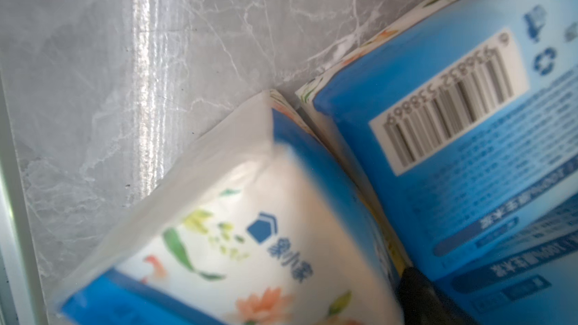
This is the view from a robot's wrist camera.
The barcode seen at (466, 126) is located 0.082 metres from the end effector's fingertips.
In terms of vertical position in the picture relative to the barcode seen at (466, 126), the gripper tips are further down.
